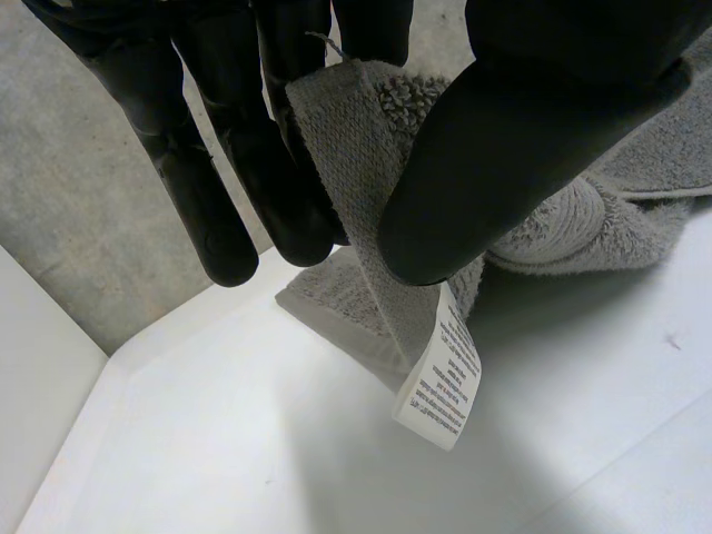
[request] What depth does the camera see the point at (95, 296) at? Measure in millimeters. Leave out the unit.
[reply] 600
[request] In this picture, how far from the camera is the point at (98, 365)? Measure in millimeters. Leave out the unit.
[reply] 572
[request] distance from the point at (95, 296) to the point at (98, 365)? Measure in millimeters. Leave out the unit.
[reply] 96
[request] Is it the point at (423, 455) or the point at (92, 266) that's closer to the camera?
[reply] point at (423, 455)
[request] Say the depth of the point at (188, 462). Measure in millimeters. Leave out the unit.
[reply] 285
